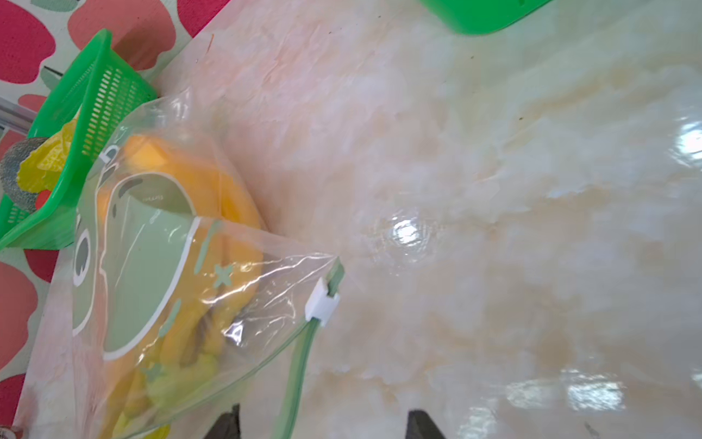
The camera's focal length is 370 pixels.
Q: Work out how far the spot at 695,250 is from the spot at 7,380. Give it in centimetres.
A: 85.3cm
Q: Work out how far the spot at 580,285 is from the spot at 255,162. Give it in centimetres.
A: 26.6cm
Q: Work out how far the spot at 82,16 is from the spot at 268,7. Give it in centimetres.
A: 33.5cm
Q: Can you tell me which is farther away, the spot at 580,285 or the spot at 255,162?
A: The spot at 255,162
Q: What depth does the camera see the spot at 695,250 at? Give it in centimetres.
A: 15.0cm
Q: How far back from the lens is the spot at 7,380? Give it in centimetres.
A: 55.4cm
